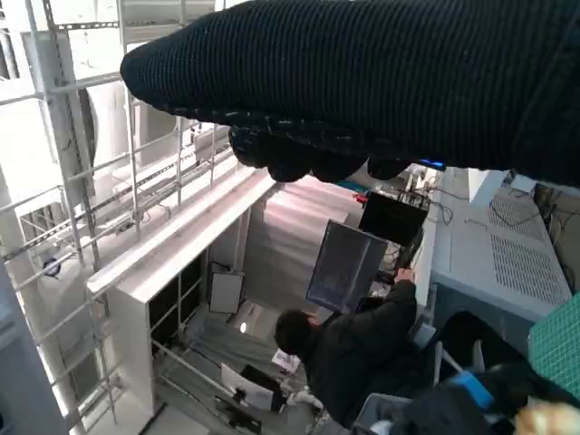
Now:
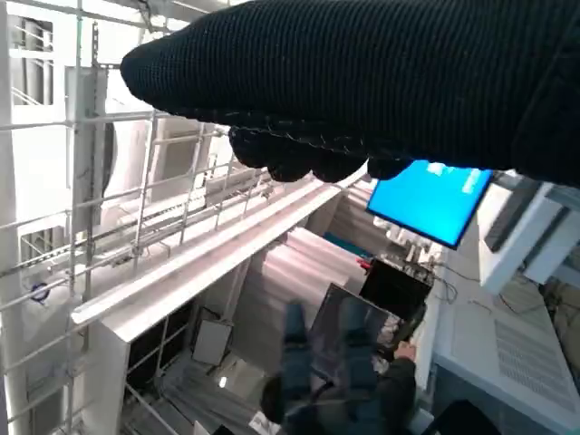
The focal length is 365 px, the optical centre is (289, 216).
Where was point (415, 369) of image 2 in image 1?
[415, 289]
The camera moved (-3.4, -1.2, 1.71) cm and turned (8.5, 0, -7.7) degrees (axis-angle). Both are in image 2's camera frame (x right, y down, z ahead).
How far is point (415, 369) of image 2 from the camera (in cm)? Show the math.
Same point in image 1: (415, 289)
Lens distortion: small
Without the rotation = (415, 289) rotated by (-8.5, 0, 7.7) degrees = (406, 365)
Parallax in x = 406 - 415 = -9 px, too small to triangulate
Estimated depth: about 145.1 cm
